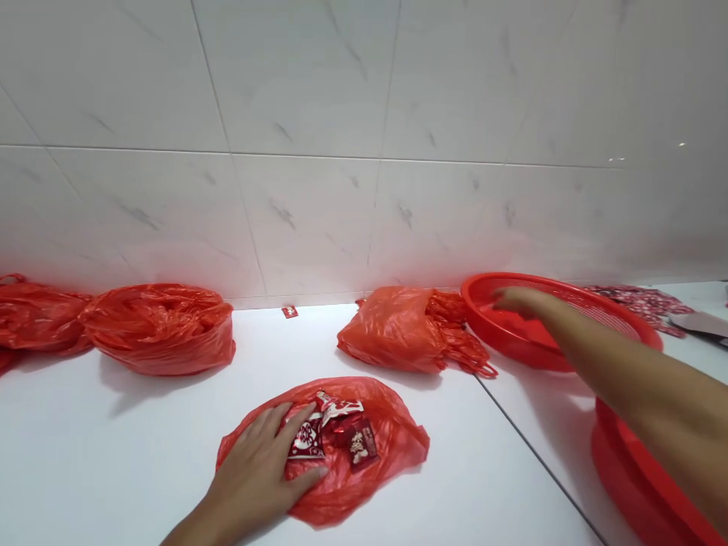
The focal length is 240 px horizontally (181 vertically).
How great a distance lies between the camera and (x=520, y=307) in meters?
0.466

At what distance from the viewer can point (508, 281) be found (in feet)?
2.167

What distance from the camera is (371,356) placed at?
43.6 centimetres

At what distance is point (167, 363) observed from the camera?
368 millimetres

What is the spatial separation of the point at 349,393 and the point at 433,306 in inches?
10.62

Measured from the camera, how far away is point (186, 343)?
0.353 m

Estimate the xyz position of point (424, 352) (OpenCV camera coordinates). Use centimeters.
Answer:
(9.3, 16.6, 38.1)

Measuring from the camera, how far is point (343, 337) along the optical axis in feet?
1.469

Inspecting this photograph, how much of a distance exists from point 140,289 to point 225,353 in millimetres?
248

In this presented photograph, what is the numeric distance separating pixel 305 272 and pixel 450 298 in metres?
0.344

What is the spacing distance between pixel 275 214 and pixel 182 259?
0.241m

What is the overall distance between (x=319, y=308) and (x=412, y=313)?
0.323 meters

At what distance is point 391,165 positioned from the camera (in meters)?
0.441

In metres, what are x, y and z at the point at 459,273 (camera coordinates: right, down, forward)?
(0.268, 0.004, 0.692)

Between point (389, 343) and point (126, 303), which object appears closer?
point (389, 343)

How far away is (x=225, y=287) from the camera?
565mm

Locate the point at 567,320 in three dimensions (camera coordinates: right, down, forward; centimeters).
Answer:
(27.7, 8.6, 34.3)

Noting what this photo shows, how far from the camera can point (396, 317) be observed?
16.86 inches

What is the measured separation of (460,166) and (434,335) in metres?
0.418
